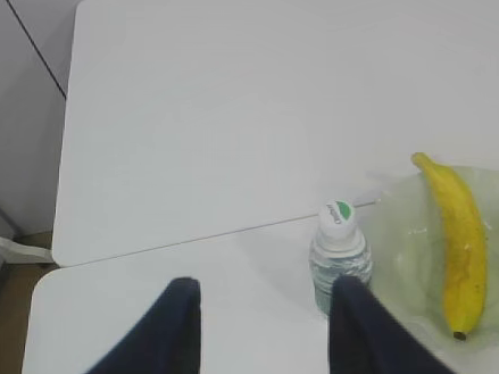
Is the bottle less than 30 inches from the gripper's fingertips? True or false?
true
